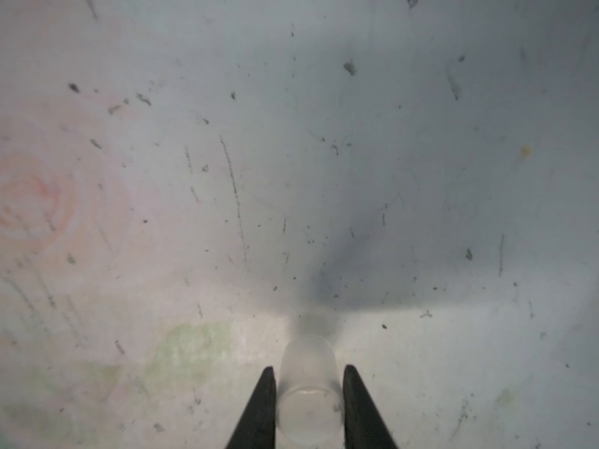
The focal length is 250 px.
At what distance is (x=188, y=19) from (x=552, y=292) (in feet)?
0.63

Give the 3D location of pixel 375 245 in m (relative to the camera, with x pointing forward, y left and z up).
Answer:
(0.112, -0.034, -0.009)

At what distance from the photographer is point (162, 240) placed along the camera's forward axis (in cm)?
11.2

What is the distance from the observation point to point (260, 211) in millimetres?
110

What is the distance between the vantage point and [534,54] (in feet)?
0.33

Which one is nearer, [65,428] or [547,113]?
[547,113]

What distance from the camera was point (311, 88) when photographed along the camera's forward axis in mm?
103

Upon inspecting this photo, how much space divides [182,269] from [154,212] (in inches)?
1.01

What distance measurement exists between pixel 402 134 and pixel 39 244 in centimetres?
16.1

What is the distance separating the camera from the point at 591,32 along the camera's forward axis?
0.10 m

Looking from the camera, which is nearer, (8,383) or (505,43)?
(505,43)

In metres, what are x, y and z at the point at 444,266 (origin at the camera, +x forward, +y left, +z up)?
(0.113, -0.067, -0.018)

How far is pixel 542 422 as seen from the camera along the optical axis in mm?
126

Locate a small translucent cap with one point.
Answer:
(309, 412)

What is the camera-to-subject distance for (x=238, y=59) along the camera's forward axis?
0.333 feet

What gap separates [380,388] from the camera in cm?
12.3

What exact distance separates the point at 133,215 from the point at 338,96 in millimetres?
98
